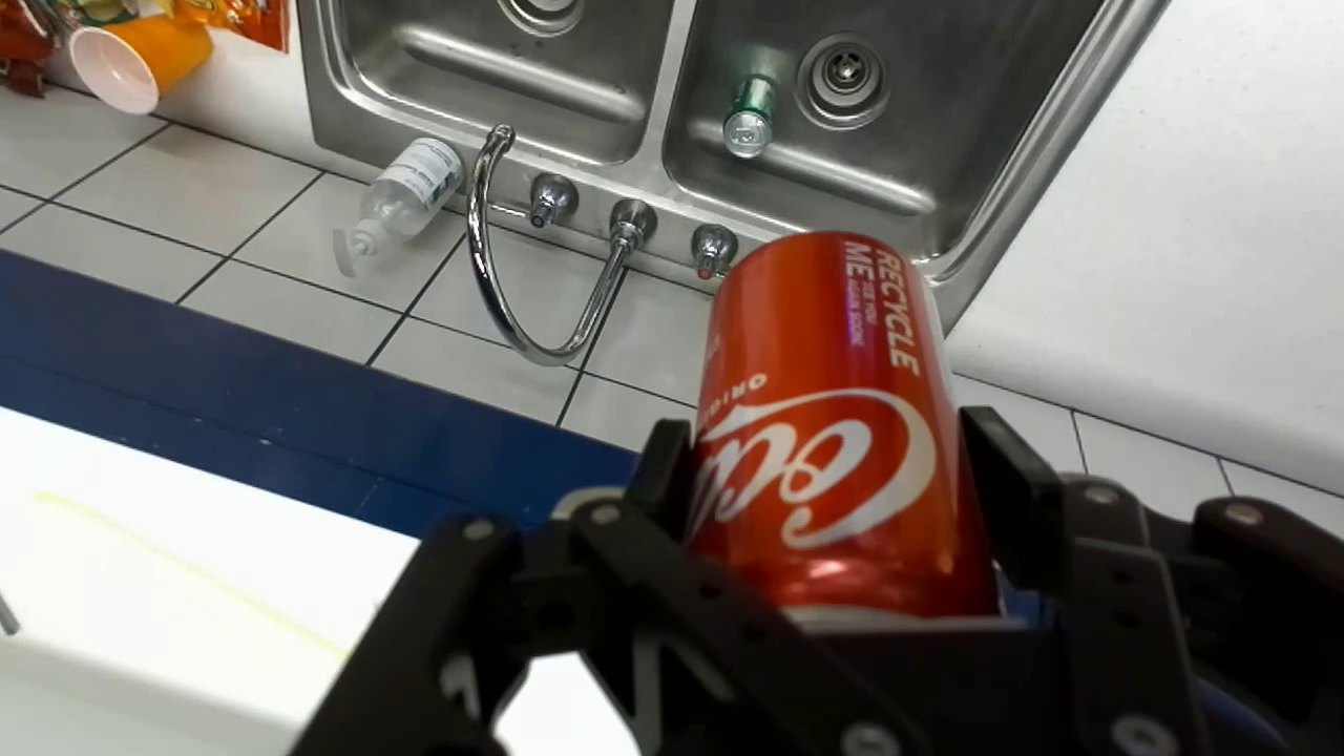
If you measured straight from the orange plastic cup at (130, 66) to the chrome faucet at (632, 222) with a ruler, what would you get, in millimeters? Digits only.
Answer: 559
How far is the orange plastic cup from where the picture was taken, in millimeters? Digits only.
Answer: 817
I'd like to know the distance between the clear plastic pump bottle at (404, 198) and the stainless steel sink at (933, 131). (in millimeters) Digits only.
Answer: 619
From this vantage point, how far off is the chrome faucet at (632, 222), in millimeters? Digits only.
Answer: 928
